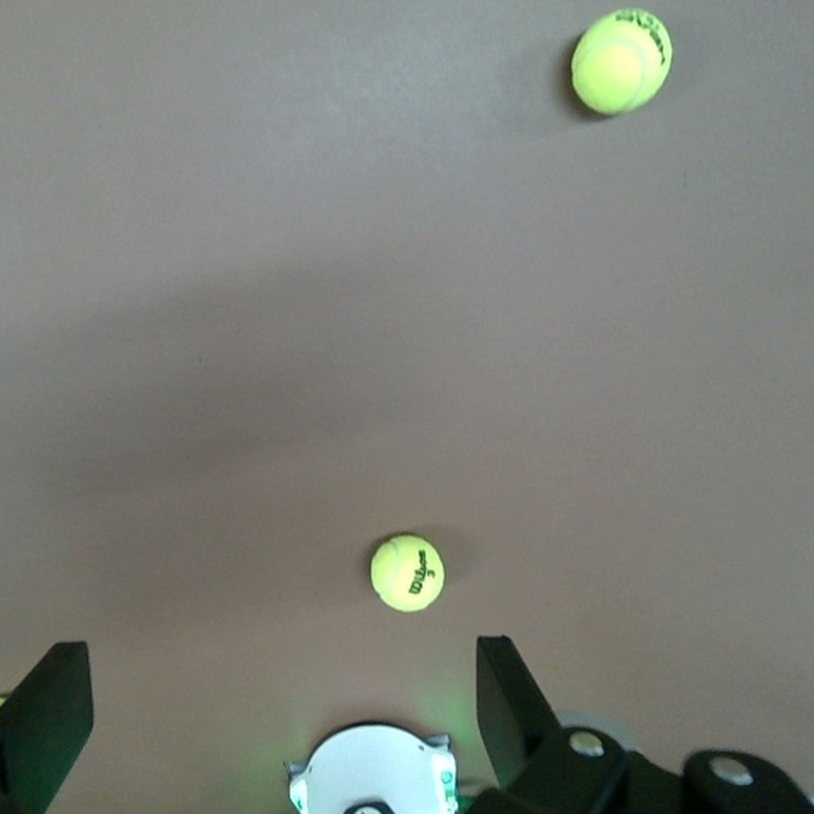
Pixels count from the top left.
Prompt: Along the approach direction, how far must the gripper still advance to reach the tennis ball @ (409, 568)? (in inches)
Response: 16.4 inches

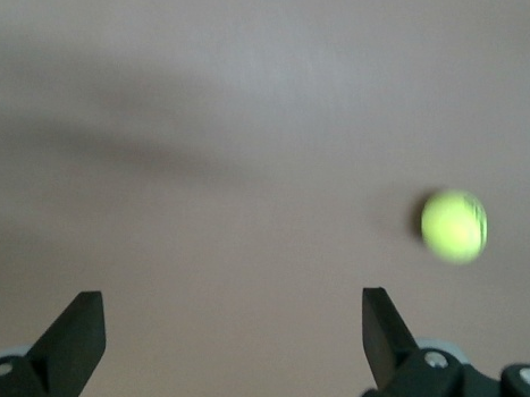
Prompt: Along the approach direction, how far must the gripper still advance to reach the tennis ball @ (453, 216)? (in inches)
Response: 11.0 inches

